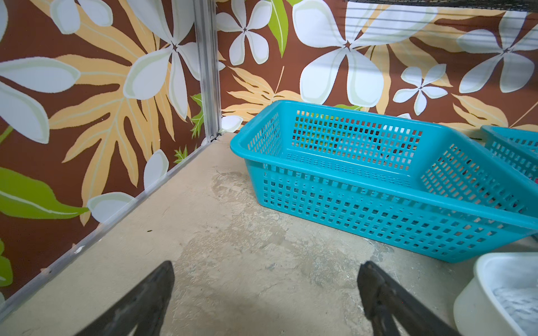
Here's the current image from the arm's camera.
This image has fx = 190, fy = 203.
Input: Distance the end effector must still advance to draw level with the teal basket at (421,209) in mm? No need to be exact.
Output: 94
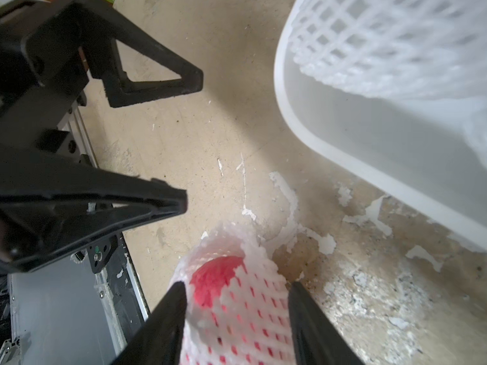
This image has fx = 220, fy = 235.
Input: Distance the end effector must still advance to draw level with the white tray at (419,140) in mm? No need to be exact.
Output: 61
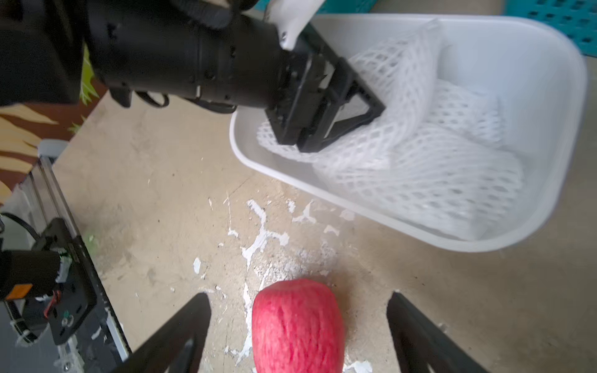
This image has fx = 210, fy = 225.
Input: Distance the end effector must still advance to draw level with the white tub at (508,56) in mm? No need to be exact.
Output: 121
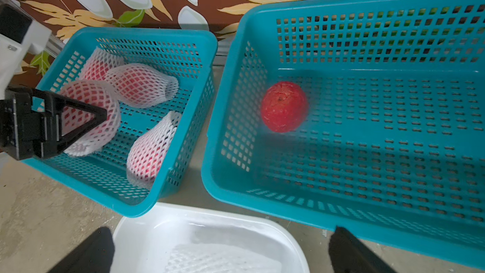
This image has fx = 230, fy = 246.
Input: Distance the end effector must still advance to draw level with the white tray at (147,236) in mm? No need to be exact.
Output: 167
